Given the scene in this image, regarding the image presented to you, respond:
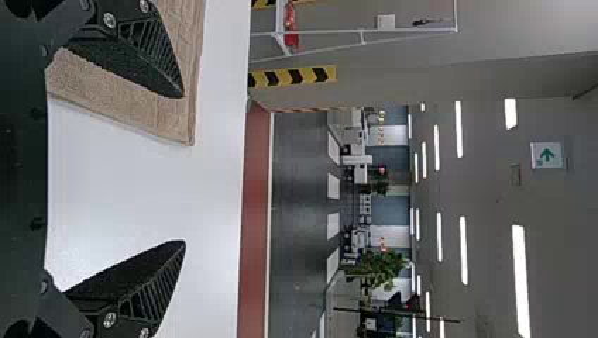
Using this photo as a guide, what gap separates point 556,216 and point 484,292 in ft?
8.248

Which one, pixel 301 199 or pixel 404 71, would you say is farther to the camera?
pixel 301 199

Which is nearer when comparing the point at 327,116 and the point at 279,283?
the point at 279,283

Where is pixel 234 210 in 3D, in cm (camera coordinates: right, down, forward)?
(-14.2, 8.9, 63.3)

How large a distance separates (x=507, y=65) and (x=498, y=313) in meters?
3.718

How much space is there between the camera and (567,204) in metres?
2.638

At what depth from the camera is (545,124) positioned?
2.962 m

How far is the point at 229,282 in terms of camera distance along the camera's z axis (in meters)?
0.608

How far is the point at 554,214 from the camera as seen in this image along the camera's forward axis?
2.816 m

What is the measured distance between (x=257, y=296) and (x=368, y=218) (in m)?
9.349

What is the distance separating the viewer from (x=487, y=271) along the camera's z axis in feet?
15.123

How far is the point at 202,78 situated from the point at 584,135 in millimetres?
3051

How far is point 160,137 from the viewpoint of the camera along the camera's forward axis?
0.425 meters

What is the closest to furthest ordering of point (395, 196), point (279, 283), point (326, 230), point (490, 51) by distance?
point (490, 51), point (279, 283), point (326, 230), point (395, 196)

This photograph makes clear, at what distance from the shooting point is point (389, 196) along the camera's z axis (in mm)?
11521

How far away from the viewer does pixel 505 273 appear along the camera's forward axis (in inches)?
155.19

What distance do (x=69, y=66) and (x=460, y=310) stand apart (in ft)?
24.060

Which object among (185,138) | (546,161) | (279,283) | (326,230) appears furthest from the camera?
(326,230)

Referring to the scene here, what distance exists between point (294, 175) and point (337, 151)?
435.1 centimetres

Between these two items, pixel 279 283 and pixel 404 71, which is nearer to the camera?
pixel 404 71

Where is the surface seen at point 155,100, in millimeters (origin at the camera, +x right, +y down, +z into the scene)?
(-197, -89, 406)

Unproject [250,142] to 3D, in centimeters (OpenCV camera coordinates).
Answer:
(-48.2, -22.5, 278.0)

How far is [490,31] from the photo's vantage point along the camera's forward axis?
1978 millimetres
